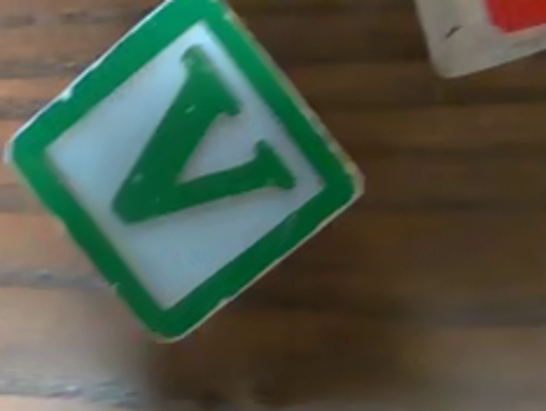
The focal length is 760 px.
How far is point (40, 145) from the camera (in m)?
0.085
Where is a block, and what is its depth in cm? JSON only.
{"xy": [192, 173], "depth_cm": 8.4}
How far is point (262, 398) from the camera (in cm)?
11.7
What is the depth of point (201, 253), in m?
0.085
